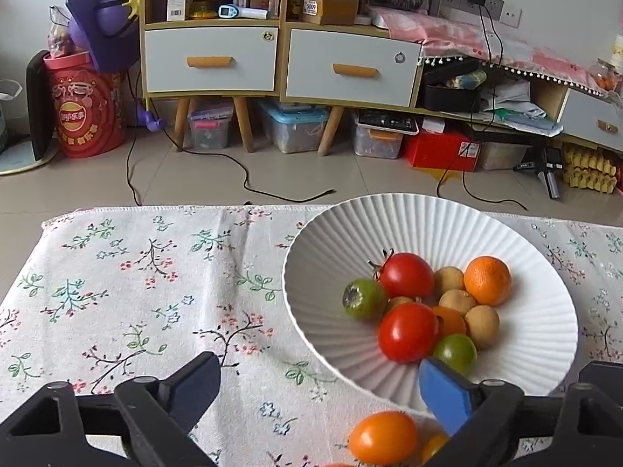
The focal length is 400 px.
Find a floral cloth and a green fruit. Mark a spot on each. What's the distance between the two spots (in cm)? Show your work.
Floral cloth: at (117, 294), depth ≈ 28.2 cm
Green fruit: at (366, 299), depth ≈ 24.8 cm
Difference across the image ≈ 18.4 cm
Depth difference = 28.2 − 24.8 = 3.4 cm
Distance = √(difference across the image² + depth difference²) = √(18.4² + 3.4²) = 18.7 cm
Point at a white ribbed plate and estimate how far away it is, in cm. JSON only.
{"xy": [534, 353], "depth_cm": 23.7}
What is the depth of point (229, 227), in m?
0.348
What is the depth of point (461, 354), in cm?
22.0
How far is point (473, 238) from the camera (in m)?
0.324
